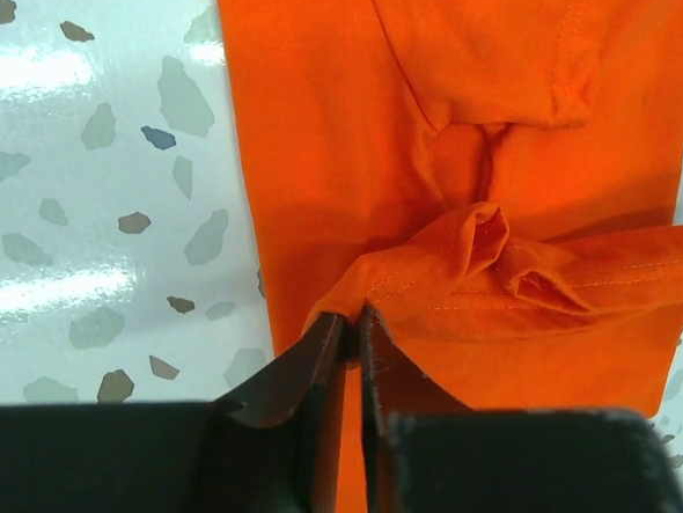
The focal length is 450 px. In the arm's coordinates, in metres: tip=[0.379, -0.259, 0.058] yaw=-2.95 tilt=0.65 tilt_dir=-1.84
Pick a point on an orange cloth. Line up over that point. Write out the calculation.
Orange cloth: pixel (562, 278)
Going straight down, the gripper lands at: (325, 274)
Gap right in the picture ~ 0.081 m
Gap up in the picture ~ 0.004 m
Picture right, in the arm's axes = (cos(yaw), sin(yaw)) = (cos(-2.95), sin(-2.95)) = (-0.982, -0.190)
Picture up, in the arm's axes = (-sin(yaw), cos(yaw)) = (0.190, -0.982)
Move = gap right * picture right + gap up * picture up = 0.081 * (-0.982, -0.190) + 0.004 * (0.190, -0.982) = (-0.079, -0.019) m
Target = tip + move = (0.379, -0.259) + (-0.079, -0.019) = (0.300, -0.278) m
Distance to move = sqrt((-0.079)**2 + (-0.019)**2) = 0.081 m
Lined up already (within 0.02 m)? 0.081 >= 0.02, so no
